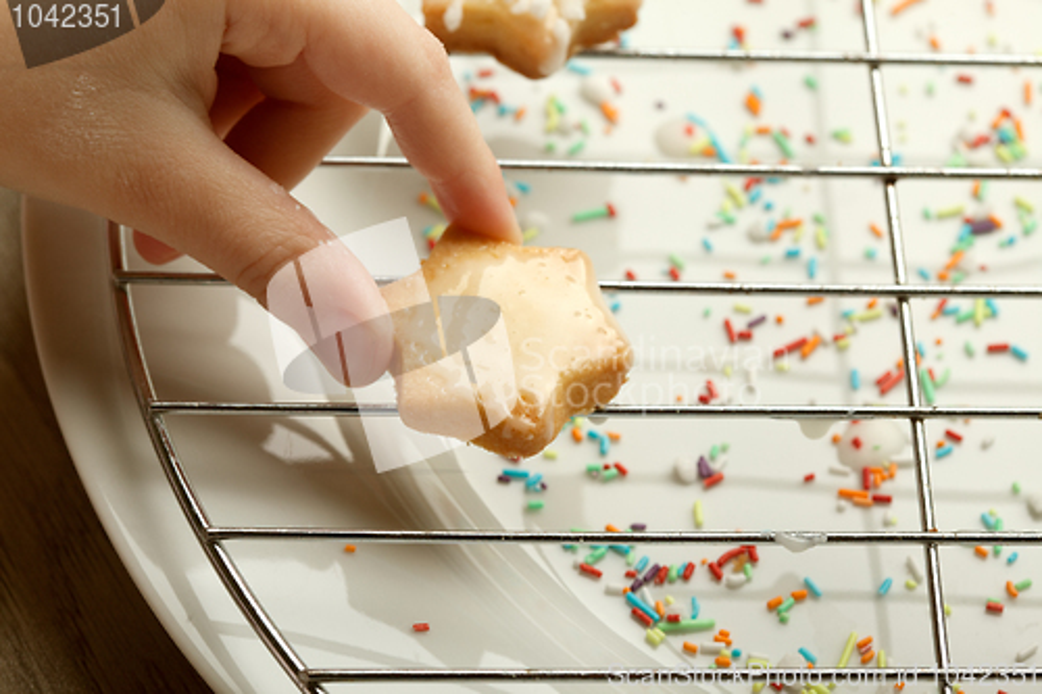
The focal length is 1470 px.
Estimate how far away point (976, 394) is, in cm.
30.0
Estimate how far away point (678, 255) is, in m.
0.313
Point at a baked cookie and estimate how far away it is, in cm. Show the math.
Position in the image: (503, 342)
Endpoints: (394, 330), (632, 357)
Span in the image = √((632 − 394)² + (357 − 330)²) = 240 px
Real span ≈ 4.1 cm
Depth = focal length × real span ÷ span in the image = 1470 × 4.1 ÷ 240 = 25.1 cm
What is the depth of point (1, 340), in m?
0.276
